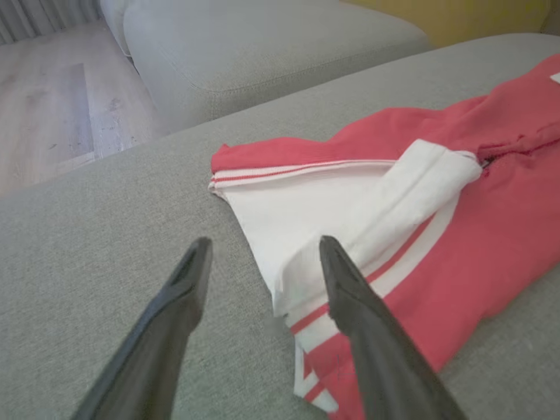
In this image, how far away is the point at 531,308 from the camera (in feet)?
0.469

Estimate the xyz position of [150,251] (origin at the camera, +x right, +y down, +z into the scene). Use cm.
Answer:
(-8.2, 2.7, 17.6)

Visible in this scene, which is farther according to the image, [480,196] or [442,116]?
[442,116]

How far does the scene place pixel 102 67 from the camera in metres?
1.603

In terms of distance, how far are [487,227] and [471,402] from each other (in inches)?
3.65

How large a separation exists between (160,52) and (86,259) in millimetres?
656

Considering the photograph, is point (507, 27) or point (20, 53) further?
point (20, 53)

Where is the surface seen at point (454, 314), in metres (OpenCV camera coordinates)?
(0.079, 0.048, 0.130)

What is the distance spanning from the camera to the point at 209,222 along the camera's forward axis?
0.624ft

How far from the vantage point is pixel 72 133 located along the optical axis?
1076 mm

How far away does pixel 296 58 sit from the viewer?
51.3 cm

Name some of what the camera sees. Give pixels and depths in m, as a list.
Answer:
- white collar (346, 222): 0.156 m

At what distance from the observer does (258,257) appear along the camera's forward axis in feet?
0.521

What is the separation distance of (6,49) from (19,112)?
1652mm

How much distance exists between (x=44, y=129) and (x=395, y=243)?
146.1 cm

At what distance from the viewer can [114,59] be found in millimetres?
1694

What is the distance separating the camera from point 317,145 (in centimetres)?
19.9

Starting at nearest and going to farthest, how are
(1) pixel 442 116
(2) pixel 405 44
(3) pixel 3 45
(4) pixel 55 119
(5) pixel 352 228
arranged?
(5) pixel 352 228 < (1) pixel 442 116 < (2) pixel 405 44 < (4) pixel 55 119 < (3) pixel 3 45
